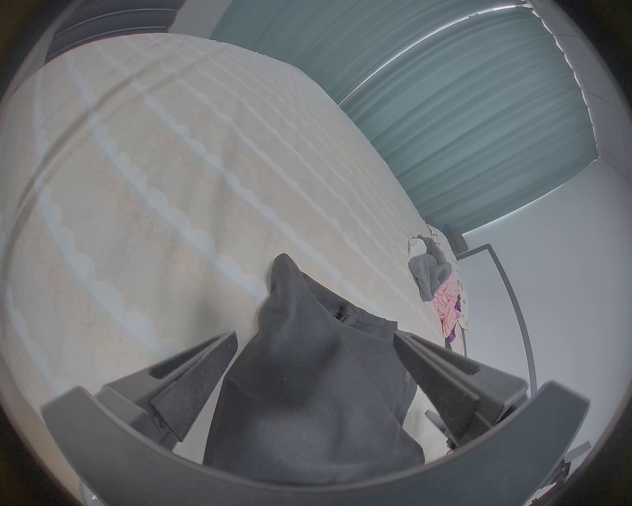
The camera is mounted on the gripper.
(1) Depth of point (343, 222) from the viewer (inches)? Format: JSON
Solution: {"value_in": 11.2}
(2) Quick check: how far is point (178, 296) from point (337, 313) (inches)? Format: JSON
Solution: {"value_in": 6.1}
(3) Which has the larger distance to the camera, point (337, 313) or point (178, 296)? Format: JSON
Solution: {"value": "point (337, 313)"}
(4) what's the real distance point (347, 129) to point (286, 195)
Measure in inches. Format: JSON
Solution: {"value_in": 27.9}
